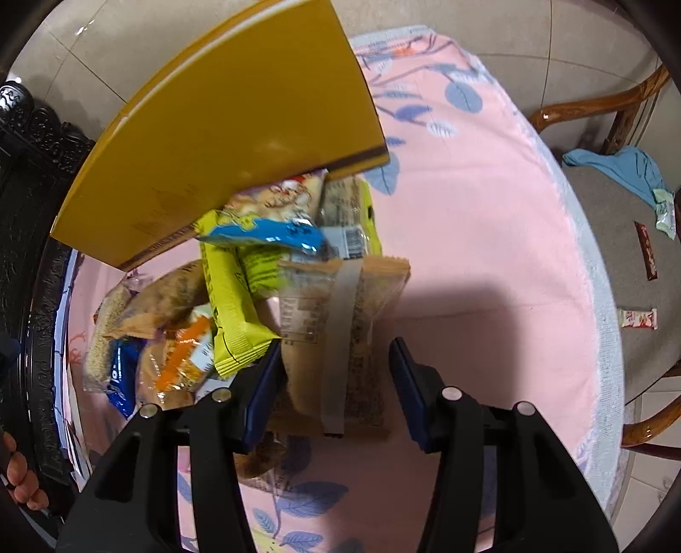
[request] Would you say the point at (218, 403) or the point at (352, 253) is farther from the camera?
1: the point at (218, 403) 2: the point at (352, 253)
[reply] 2
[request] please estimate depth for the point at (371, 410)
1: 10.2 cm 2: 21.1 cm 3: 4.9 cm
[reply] 1
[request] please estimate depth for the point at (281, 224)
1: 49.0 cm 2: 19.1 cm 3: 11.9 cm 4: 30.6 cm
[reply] 3
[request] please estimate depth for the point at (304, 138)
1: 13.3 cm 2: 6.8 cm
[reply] 1
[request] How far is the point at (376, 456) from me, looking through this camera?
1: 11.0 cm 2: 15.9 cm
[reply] 1
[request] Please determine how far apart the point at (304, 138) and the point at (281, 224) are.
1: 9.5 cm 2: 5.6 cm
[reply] 2
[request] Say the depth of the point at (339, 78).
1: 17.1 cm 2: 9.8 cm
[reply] 2
